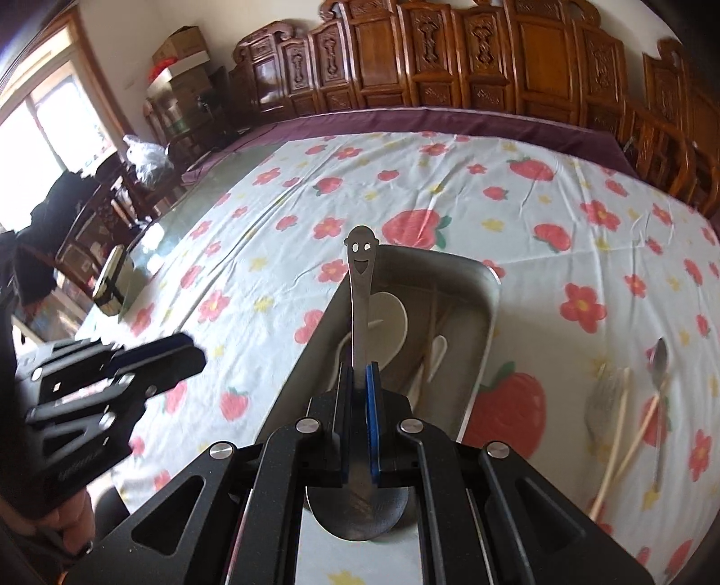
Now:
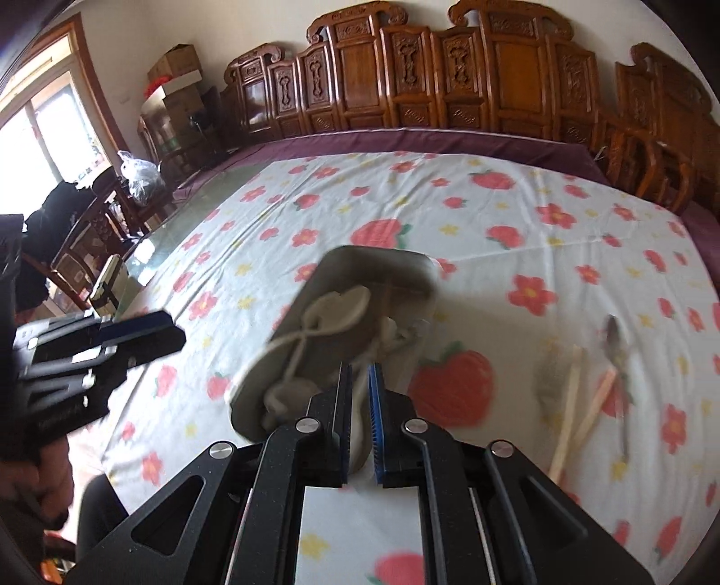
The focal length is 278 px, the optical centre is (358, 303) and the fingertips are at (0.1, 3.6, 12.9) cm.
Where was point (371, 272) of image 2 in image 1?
[413, 276]
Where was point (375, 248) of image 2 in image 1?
[417, 248]
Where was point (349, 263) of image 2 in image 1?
[388, 264]
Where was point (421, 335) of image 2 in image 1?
[471, 354]
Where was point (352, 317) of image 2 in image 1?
[394, 333]
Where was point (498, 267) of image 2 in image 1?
[549, 273]
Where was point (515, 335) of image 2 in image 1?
[568, 355]
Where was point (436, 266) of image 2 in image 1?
[490, 274]
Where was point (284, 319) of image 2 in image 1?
[313, 338]
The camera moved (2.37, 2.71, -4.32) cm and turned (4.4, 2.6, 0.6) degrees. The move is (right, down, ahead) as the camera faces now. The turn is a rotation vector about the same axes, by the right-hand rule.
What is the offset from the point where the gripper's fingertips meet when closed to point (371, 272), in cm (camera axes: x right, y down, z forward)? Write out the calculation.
In image 1: (413, 276)
Lens distortion: small
With the camera's turn undone = (413, 276) rotated by (-4.4, -2.6, -0.6) degrees = (400, 297)
Parallax in x = 400 - 371 = 29 px
Pixels from centre = 400 - 358 = 42 px
Depth = (focal length * move right - pixels from centre * move ahead) / parallax = (278 * 2.37 - 42 * (-4.32)) / 29 = (658.86 - (-181.44)) / 29 = 840.3 / 29 = 29.0 cm
Right of the camera = (x - centre x) * depth / focal length = (371 - 358) * 29.0 / 278 = 1.4 cm
Down from the camera = (y - centre y) * depth / focal length = (272 - 303) * 29.0 / 278 = -3.2 cm
From the fingertips = (right, down, depth) - fingertips = (1.4, -3.2, 29.0) - (0.1, 3.6, 12.9) = (1.3, -6.8, 16.1) cm
Would the fingertips close on that exact spot? no
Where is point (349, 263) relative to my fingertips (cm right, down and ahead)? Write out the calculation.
In image 1: (388, 264)
Lens distortion: small
With the camera's turn undone = (388, 264) rotated by (-4.4, -2.6, -0.6) degrees = (375, 285)
Parallax in x = 375 - 349 = 26 px
Pixels from centre = 375 - 358 = 17 px
Depth = (focal length * move right - pixels from centre * move ahead) / parallax = (278 * 2.37 - 17 * (-4.32)) / 26 = (658.86 - (-73.44)) / 26 = 732.3 / 26 = 28.2 cm
Right of the camera = (x - centre x) * depth / focal length = (349 - 358) * 28.2 / 278 = -0.9 cm
Down from the camera = (y - centre y) * depth / focal length = (263 - 303) * 28.2 / 278 = -4.1 cm
From the fingertips = (right, down, depth) - fingertips = (-0.9, -4.1, 28.2) - (0.1, 3.6, 12.9) = (-1.0, -7.7, 15.3) cm
Would the fingertips close on that exact spot? no
